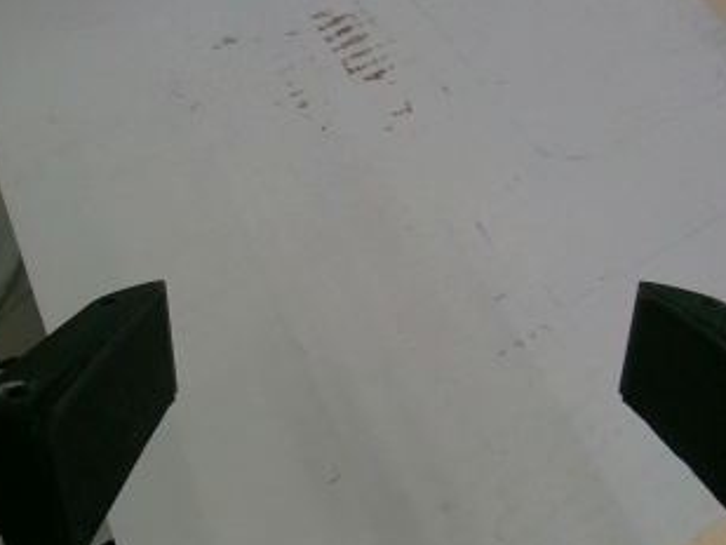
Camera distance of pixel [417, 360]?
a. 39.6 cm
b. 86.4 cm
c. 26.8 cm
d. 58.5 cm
c
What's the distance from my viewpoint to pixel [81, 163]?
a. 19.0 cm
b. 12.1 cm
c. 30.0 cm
c
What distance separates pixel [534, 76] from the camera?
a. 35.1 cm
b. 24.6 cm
a
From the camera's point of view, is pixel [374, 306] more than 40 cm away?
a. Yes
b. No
b
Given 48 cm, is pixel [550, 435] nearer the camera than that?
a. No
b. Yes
b
